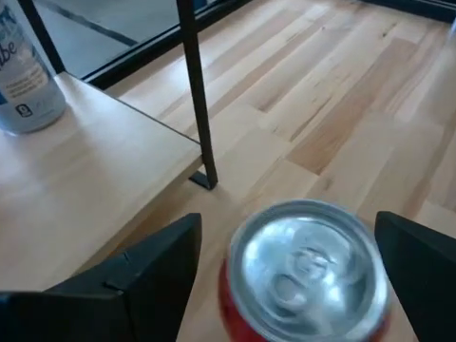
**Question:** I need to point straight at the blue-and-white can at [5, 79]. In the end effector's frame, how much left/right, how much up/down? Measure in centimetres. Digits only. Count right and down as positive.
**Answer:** [-19.8, -4.4]

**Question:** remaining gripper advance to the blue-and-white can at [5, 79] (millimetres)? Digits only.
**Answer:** 134

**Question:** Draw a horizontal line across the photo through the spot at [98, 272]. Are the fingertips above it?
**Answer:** yes

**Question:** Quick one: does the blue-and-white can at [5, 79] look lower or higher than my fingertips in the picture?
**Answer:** higher

